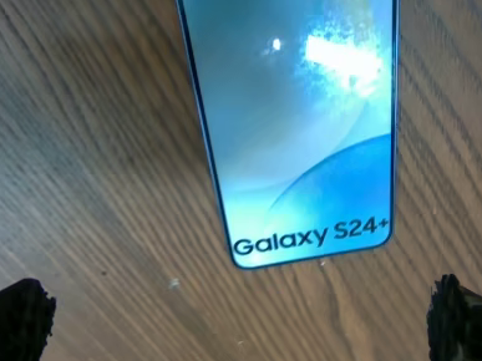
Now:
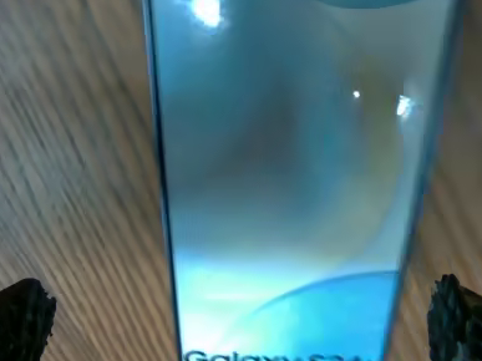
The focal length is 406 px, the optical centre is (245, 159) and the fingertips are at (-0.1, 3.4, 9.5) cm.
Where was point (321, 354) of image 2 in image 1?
[343, 220]
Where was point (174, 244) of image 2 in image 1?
[212, 142]
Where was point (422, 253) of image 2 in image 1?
[406, 120]
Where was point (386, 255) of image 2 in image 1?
[379, 122]
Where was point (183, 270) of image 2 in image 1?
[223, 166]
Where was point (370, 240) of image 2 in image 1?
[364, 112]
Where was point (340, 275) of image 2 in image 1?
[346, 147]
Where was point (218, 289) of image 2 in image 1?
[252, 178]
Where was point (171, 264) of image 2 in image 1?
[212, 163]
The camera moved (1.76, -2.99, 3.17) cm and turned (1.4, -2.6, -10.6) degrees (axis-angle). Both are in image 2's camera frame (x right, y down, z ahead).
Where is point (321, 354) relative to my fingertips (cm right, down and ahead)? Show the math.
Same point in image 1: (343, 220)
Lens distortion: small
Corrected for the turn = (343, 220) rotated by (-1.4, 2.6, 10.6) degrees = (349, 250)
Disparity in y = 250 - 354 = -104 px
Pixels from centre = 250 - 159 = 91 px
Depth = (focal length · move down - pixels from centre · move ahead) / disparity = (406 · (-2.99) - 91 · 3.17) / (-104) = (-1213.94 - 288.47) / (-104) = -1502.41 / (-104) = 14.4 cm
Right of the camera = (x - centre x) · depth / focal length = (321 - 245) · 14.4 / 406 = 2.7 cm
Down from the camera = (y - centre y) · depth / focal length = (354 - 159) · 14.4 / 406 = 6.9 cm
From the fingertips = (right, down, depth) - fingertips = (2.7, 6.9, 14.4) - (-0.1, 3.4, 9.5) = (2.8, 3.5, 4.9) cm
Between the fingers? no
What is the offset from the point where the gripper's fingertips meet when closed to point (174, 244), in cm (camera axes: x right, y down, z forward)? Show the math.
Same point in image 1: (212, 142)
Lens distortion: small
Corrected for the turn = (212, 142) rotated by (-1.4, 2.6, 10.6) degrees = (233, 148)
Disparity in y = 148 - 244 = -96 px
Pixels from centre = 148 - 159 = -11 px
Depth = (focal length · move down - pixels from centre · move ahead) / disparity = (406 · (-2.99) - (-11) · 3.17) / (-96) = (-1213.94 - (-34.87)) / (-96) = -1179.07 / (-96) = 12.3 cm
Right of the camera = (x - centre x) · depth / focal length = (174 - 245) · 12.3 / 406 = -2.2 cm
Down from the camera = (y - centre y) · depth / focal length = (244 - 159) · 12.3 / 406 = 2.6 cm
From the fingertips = (right, down, depth) - fingertips = (-2.2, 2.6, 12.3) - (-0.1, 3.4, 9.5) = (-2.1, -0.8, 2.8) cm
Between the fingers? no
